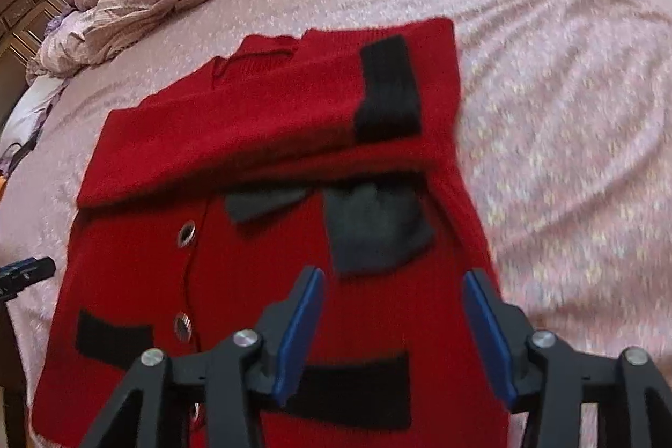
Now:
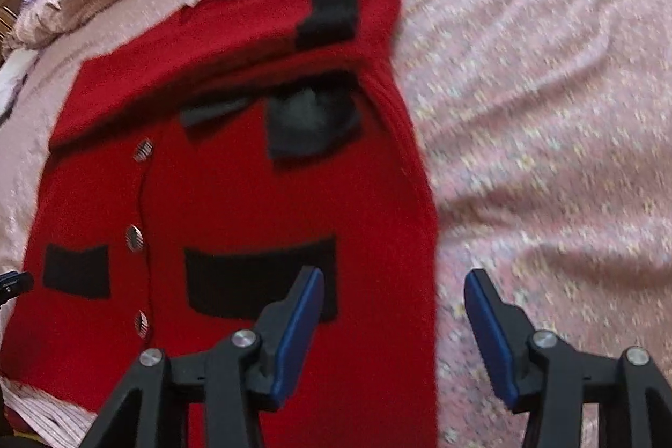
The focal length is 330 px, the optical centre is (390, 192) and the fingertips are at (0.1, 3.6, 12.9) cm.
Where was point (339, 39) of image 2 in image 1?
[403, 135]
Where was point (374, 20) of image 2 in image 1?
[437, 109]
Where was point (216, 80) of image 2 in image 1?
[264, 168]
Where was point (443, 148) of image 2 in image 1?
[515, 260]
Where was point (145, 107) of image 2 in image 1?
[183, 186]
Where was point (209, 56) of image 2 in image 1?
[253, 141]
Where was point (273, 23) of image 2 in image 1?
[323, 104]
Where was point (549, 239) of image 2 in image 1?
[608, 342]
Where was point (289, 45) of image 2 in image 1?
[346, 137]
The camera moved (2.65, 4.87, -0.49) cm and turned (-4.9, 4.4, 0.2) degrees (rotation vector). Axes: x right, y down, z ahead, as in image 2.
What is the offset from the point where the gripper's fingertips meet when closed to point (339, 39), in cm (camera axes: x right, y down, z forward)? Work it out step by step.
Same point in image 1: (403, 135)
Lens distortion: too large to triangulate
Depth ≈ 20.1 cm
Right of the camera ≈ -3.4 cm
Down from the camera ≈ -10.1 cm
From the fingertips = (right, down, depth) − fingertips = (-3.4, -10.1, 20.1) − (0.1, 3.6, 12.9) = (-3.5, -13.7, 7.2) cm
Between the fingers? no
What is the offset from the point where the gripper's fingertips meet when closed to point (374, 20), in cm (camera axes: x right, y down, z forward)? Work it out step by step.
Same point in image 1: (437, 109)
Lens distortion: too large to triangulate
Depth ≈ 20.9 cm
Right of the camera ≈ -1.2 cm
Down from the camera ≈ -12.0 cm
From the fingertips = (right, down, depth) − fingertips = (-1.2, -12.0, 20.9) − (0.1, 3.6, 12.9) = (-1.3, -15.6, 8.0) cm
Between the fingers? no
